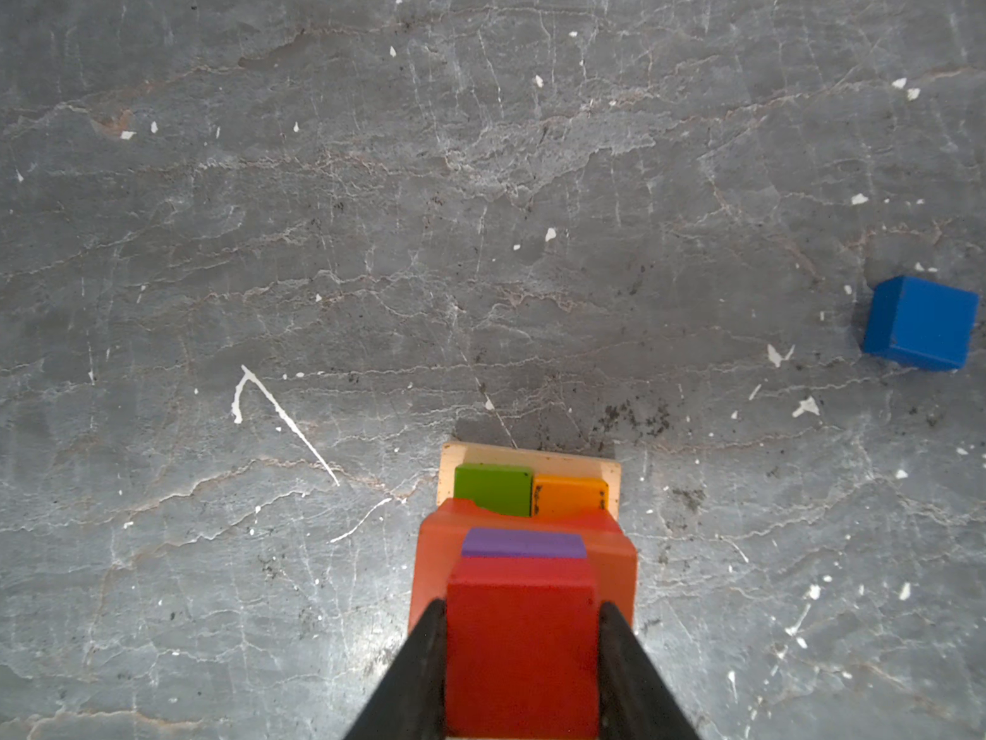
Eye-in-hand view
Need depth of the blue cube seen at [922, 315] from the camera.
(a) 170 mm
(b) 318 mm
(a) 170 mm
In the end effector's frame, what displacement reaches the purple cube seen at [488, 541]? A rough figure will do.
Left: 7 mm, up: 9 mm, forward: 13 mm.
How much approach distance remains between the fingertips and the green bar seen at [496, 486]?
(a) 36 mm
(b) 64 mm
(b) 64 mm
Does the direction the gripper faces take it within 40 mm of the green bar seen at [496, 486]?
(a) No
(b) Yes
(b) Yes
Which vertical adjustment, up or down in the camera picture, aims the jaws straight at the blue cube seen at [922, 315]?
(a) up
(b) down
(a) up
